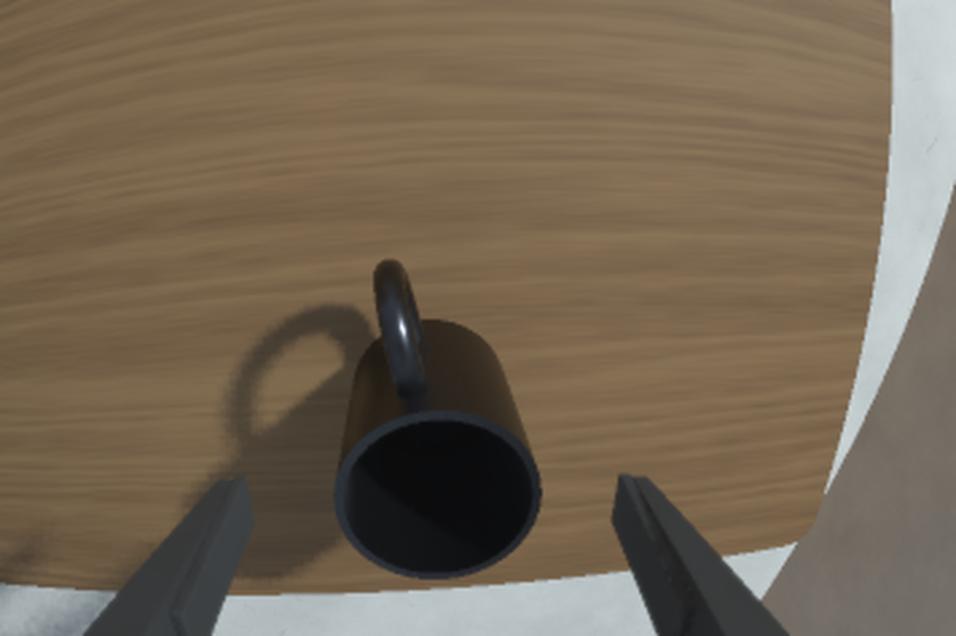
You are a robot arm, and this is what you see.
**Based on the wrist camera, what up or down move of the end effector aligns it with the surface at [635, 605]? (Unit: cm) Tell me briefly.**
Target offset 18.4 centimetres down.

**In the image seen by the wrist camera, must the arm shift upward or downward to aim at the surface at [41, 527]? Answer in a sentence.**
That's a move down.

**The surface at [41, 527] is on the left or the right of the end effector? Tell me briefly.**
Left for the surface at [41, 527].

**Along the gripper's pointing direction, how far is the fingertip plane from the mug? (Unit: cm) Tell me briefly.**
Still 13.5 centimetres.

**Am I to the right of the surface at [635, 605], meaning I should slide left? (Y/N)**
N.

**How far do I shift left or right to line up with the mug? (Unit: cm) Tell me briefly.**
Maybe 0.3 centimetres right.

